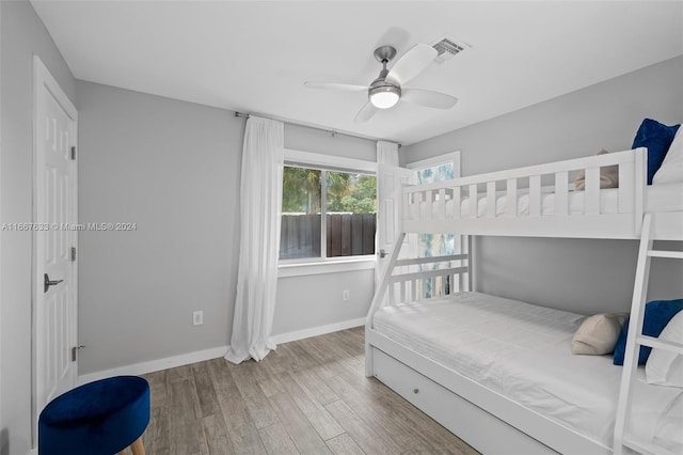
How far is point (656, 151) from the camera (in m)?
1.613
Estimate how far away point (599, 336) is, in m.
1.677
